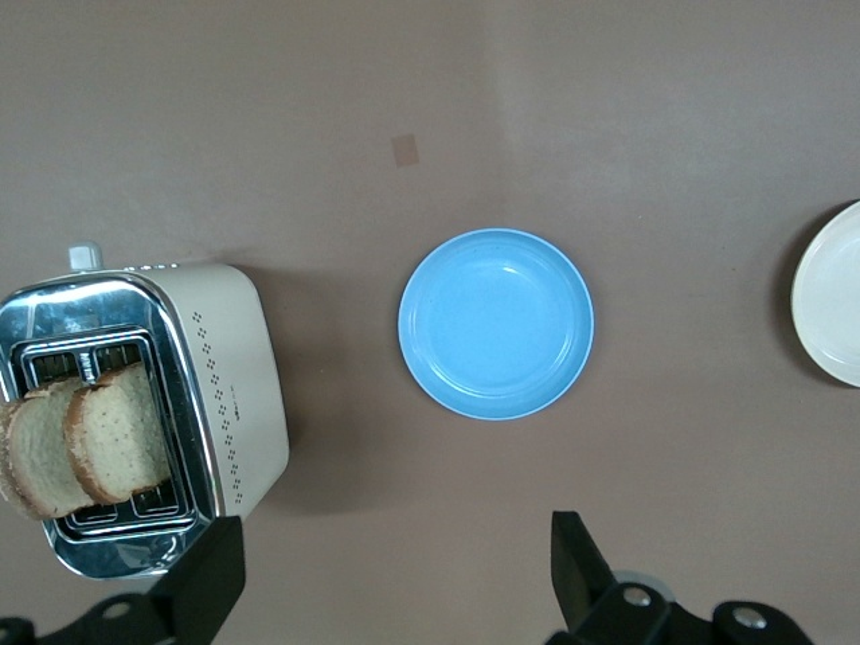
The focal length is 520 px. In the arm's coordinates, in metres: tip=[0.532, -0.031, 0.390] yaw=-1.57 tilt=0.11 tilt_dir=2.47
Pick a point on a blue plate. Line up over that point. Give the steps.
Blue plate: pixel (497, 312)
Where the gripper would land: (449, 323)
Gap right in the picture ≈ 0.050 m
Gap up in the picture ≈ 0.011 m
Picture right, in the arm's axes = (cos(yaw), sin(yaw)) = (cos(-1.57), sin(-1.57)) = (0.001, -1.000)
Picture up, in the arm's axes = (-sin(yaw), cos(yaw)) = (1.000, 0.001)
Move = gap right × picture right + gap up × picture up = 0.050 × (0.001, -1.000) + 0.011 × (1.000, 0.001) = (0.011, -0.050) m
Goal = tip + move = (0.532, -0.031) + (0.011, -0.050) = (0.543, -0.081) m
Length of the move = √(0.011² + (-0.050)²) = 0.051 m
Lined up before moving (within 0.02 m)? 0.051 ≥ 0.02, so no
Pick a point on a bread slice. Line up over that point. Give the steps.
Bread slice: pixel (114, 436)
Where the gripper would land: (449, 323)
Gap right in the picture ≈ -0.243 m
Gap up in the picture ≈ -0.053 m
Picture right, in the arm's axes = (cos(yaw), sin(yaw)) = (cos(-1.57), sin(-1.57)) = (0.001, -1.000)
Picture up, in the arm's axes = (-sin(yaw), cos(yaw)) = (1.000, 0.001)
Move = gap right × picture right + gap up × picture up = -0.243 × (0.001, -1.000) + (-0.053) × (1.000, 0.001) = (-0.053, 0.243) m
Goal = tip + move = (0.532, -0.031) + (-0.053, 0.243) = (0.479, 0.212) m
Length of the move = √((-0.053)² + 0.243²) = 0.249 m
Lined up before moving (within 0.02 m)? 0.249 ≥ 0.02, so no
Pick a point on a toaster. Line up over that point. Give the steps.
Toaster: pixel (190, 321)
Where the gripper would land: (449, 323)
Gap right in the picture ≈ -0.198 m
Gap up in the picture ≈ 0.027 m
Picture right, in the arm's axes = (cos(yaw), sin(yaw)) = (cos(-1.57), sin(-1.57)) = (0.001, -1.000)
Picture up, in the arm's axes = (-sin(yaw), cos(yaw)) = (1.000, 0.001)
Move = gap right × picture right + gap up × picture up = -0.198 × (0.001, -1.000) + 0.027 × (1.000, 0.001) = (0.027, 0.198) m
Goal = tip + move = (0.532, -0.031) + (0.027, 0.198) = (0.559, 0.167) m
Length of the move = √(0.027² + 0.198²) = 0.200 m
Lined up before moving (within 0.02 m)? 0.200 ≥ 0.02, so no
